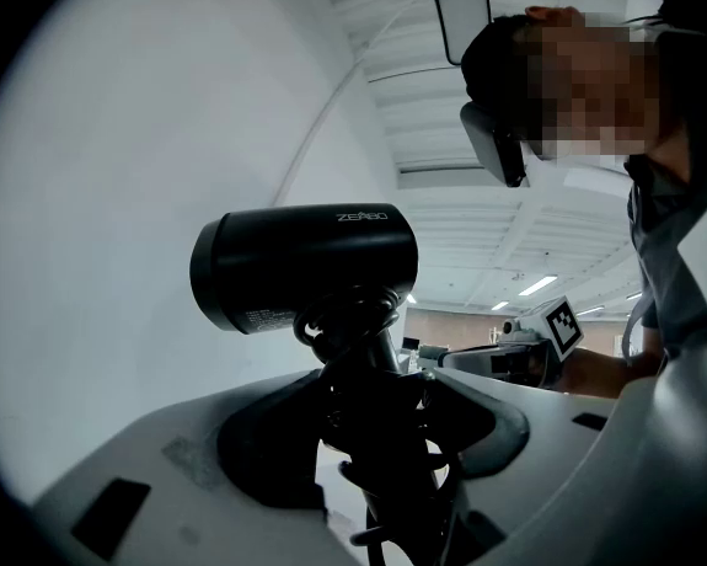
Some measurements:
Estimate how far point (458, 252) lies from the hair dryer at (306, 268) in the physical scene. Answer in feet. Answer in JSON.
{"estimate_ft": 8.3}

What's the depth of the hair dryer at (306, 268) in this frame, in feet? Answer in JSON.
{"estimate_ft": 0.3}

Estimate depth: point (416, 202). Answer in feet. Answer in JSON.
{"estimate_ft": 5.2}

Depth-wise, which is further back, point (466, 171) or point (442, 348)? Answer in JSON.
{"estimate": "point (442, 348)"}

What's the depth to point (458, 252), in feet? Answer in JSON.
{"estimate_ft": 7.2}

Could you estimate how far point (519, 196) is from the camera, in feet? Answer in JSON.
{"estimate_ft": 3.5}

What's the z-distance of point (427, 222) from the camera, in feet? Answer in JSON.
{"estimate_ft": 6.0}

